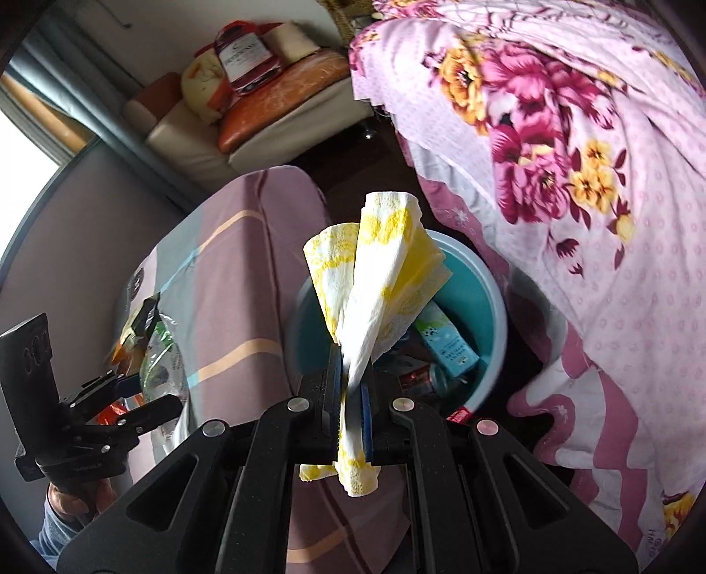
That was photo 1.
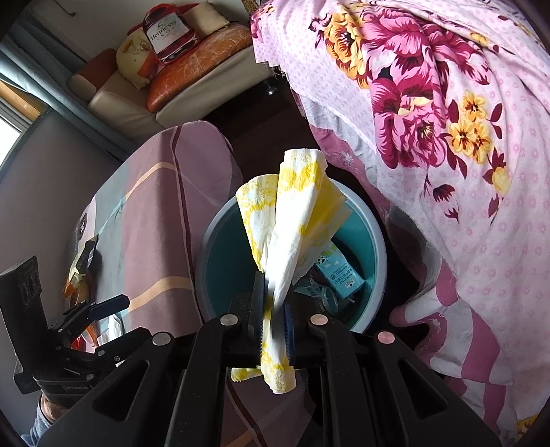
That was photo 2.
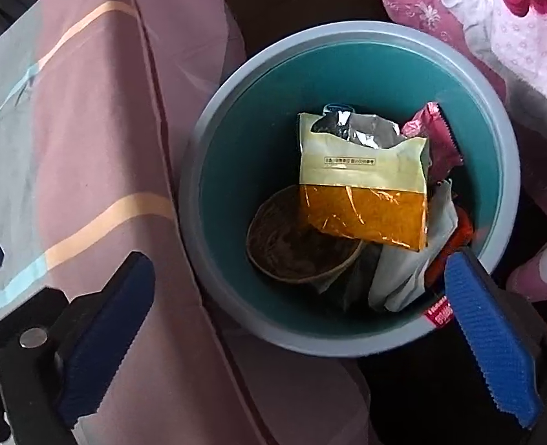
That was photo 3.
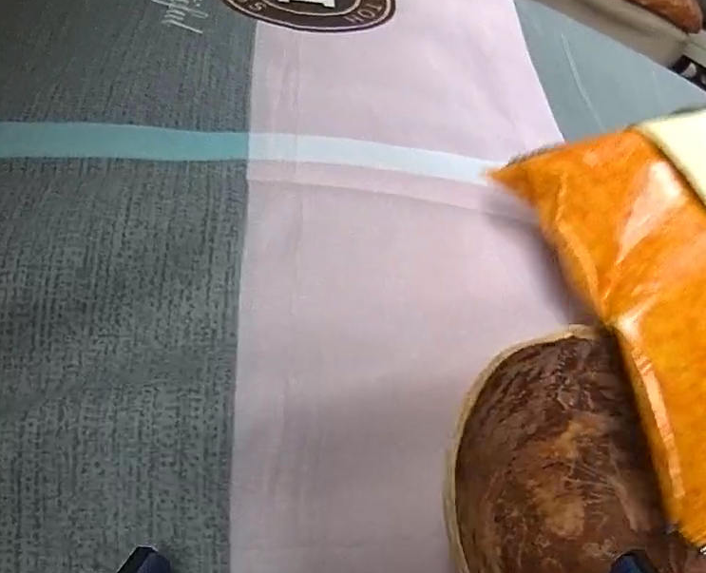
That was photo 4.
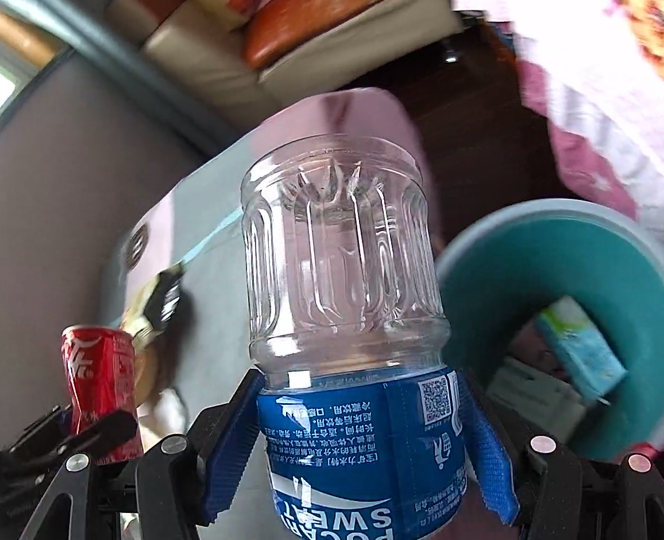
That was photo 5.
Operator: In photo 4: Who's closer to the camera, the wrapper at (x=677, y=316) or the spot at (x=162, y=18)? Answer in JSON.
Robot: {"answer": "wrapper at (x=677, y=316)"}
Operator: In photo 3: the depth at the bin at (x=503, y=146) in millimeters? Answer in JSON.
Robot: {"answer_mm": 210}
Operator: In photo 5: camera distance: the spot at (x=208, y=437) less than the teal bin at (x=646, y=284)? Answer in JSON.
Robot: {"answer": true}
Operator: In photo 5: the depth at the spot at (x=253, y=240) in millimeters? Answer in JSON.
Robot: {"answer_mm": 104}
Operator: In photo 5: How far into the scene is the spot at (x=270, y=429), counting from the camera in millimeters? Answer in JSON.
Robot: {"answer_mm": 87}
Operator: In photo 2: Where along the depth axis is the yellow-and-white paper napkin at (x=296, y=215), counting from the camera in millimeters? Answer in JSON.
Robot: {"answer_mm": 99}
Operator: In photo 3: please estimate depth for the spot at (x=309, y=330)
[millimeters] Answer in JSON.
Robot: {"answer_mm": 246}
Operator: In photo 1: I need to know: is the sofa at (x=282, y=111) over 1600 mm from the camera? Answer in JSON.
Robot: {"answer": false}
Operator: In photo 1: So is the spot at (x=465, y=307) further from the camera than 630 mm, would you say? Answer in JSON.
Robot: {"answer": false}
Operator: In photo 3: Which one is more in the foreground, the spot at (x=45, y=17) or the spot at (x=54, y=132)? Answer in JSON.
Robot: {"answer": "spot at (x=54, y=132)"}
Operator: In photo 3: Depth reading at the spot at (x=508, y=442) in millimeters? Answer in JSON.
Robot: {"answer_mm": 427}
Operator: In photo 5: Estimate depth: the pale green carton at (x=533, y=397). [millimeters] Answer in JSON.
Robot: {"answer_mm": 353}
